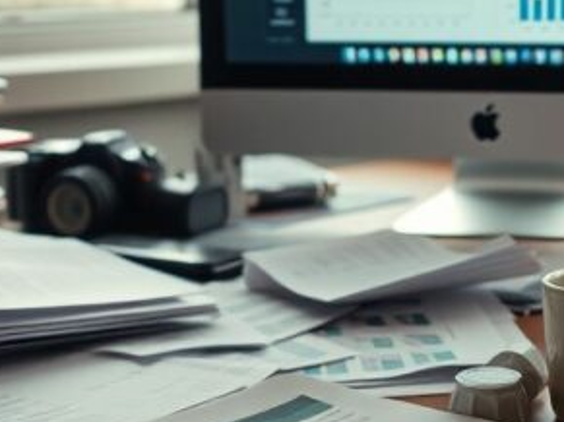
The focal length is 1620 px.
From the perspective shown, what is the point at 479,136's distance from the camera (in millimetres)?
1581

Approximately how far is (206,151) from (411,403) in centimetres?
69

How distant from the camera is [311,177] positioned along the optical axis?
1.79 m

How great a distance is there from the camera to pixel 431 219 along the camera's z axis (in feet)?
5.29

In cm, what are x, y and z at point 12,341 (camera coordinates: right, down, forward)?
(-18, 9, 113)

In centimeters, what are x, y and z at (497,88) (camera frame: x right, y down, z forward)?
(21, -12, 158)

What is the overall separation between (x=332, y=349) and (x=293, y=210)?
24.5 inches

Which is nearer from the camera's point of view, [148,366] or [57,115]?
[148,366]

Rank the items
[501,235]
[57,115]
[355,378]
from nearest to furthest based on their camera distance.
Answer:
[355,378]
[501,235]
[57,115]

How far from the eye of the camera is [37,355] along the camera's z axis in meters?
1.14

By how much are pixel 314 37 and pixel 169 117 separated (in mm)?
700

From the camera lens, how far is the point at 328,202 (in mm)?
1769

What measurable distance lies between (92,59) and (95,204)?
74 cm

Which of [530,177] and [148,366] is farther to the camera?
[530,177]

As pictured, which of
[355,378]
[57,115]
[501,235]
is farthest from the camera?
[57,115]

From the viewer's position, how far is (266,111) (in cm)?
164

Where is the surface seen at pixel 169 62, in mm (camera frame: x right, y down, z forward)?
(-151, -202, 2238)

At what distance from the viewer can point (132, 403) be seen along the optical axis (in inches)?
40.1

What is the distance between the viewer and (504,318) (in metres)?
1.21

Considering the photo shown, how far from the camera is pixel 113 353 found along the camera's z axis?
1138 millimetres

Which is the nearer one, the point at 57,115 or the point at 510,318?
the point at 510,318

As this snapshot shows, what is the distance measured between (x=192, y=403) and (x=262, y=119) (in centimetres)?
67

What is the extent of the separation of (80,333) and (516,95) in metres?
0.58
